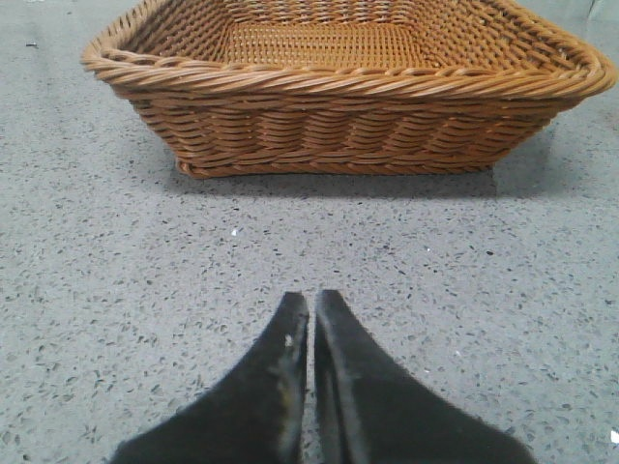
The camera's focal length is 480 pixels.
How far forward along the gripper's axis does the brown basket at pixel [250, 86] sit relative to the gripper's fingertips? 3.9 in or so.
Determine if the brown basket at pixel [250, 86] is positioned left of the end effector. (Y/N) Y
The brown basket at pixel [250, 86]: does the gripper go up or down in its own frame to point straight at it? It's up.
